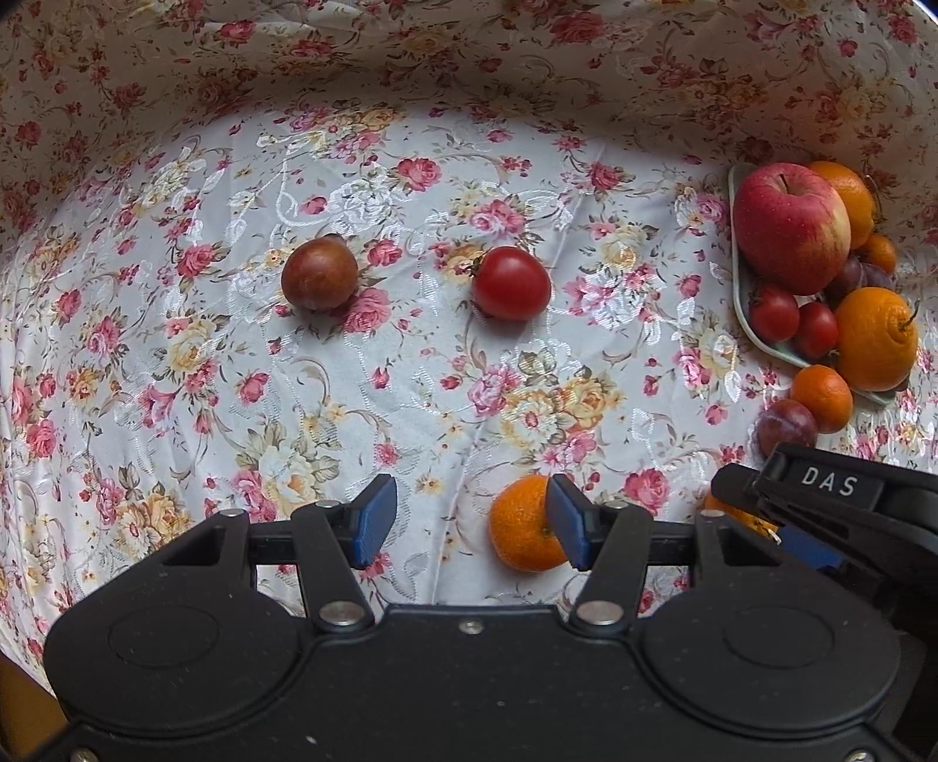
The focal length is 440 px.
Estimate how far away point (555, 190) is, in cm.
22.2
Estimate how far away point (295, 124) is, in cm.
22.2
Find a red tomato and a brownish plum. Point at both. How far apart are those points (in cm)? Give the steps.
Red tomato: pixel (510, 282), depth ≈ 18.4 cm
Brownish plum: pixel (318, 271), depth ≈ 17.2 cm
Gap in the image plane ≈ 8.1 cm
Depth gap = 18.4 - 17.2 = 1.2 cm
Total distance = √(gap in the image plane² + depth gap²) = √(8.1² + 1.2²) = 8.2 cm
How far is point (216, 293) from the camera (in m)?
0.197
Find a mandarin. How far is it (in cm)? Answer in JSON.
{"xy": [519, 529], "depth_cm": 16.2}
